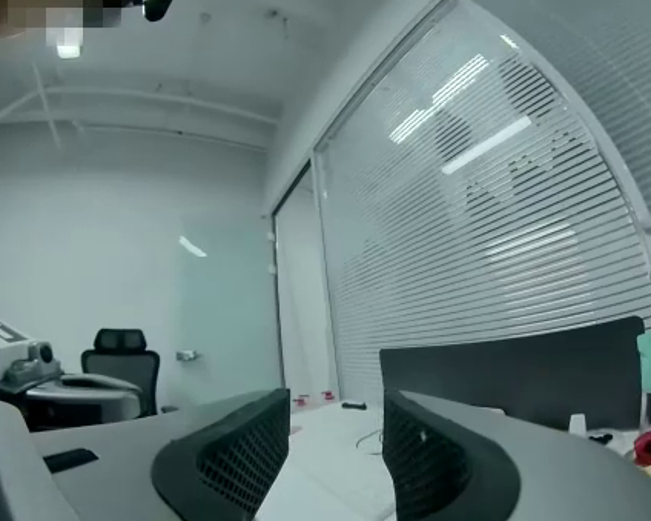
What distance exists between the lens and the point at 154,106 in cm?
192.9

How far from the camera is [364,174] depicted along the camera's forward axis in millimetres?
1131

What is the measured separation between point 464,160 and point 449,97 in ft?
0.954

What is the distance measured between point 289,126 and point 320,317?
1748 mm

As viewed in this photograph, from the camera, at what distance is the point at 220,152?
236.8 cm

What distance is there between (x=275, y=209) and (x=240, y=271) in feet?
2.253

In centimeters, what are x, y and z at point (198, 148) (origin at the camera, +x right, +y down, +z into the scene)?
(-138.6, -125.5, 226.8)

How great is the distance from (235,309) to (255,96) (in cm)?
222.6

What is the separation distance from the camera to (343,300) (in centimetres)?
117.2

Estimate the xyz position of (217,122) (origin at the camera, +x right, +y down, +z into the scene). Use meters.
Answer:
(-1.227, -1.598, 2.333)

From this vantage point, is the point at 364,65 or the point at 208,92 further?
the point at 208,92

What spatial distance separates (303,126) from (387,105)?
95.0cm

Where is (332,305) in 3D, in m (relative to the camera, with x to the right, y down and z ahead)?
(0.037, 0.238, 1.220)

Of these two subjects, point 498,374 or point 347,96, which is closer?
point 498,374

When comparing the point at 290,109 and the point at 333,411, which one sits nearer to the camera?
the point at 333,411

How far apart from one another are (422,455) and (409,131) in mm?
1085

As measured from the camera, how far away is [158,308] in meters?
1.672

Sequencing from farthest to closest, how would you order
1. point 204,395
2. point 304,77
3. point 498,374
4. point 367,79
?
point 304,77 → point 204,395 → point 367,79 → point 498,374

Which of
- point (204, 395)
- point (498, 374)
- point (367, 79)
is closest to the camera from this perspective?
point (498, 374)

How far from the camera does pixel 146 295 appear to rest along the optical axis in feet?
5.424

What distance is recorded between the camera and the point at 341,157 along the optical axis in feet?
4.340

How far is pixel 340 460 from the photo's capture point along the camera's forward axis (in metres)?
0.464

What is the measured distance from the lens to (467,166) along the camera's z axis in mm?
671
